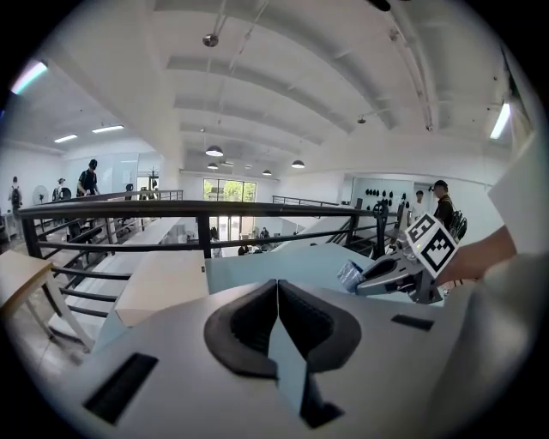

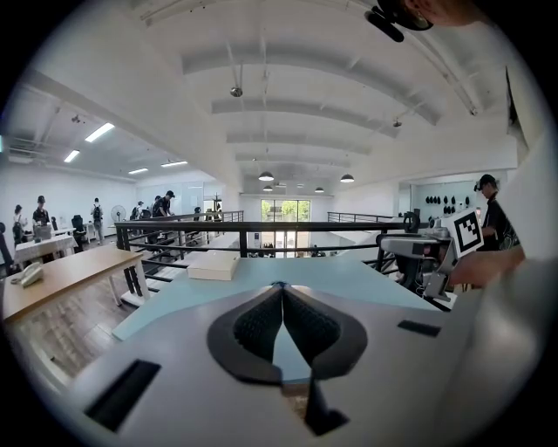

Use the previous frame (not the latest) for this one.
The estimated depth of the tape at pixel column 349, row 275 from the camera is 24cm.
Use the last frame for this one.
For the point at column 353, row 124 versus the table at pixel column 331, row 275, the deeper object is the point at column 353, row 124.
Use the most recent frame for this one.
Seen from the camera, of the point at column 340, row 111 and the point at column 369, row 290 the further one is the point at column 340, row 111.
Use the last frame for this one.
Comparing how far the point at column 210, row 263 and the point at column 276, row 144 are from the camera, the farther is the point at column 276, row 144.
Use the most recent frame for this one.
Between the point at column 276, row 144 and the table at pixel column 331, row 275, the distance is 505cm.
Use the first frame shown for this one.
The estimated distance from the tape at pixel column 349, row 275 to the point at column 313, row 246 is 66cm.
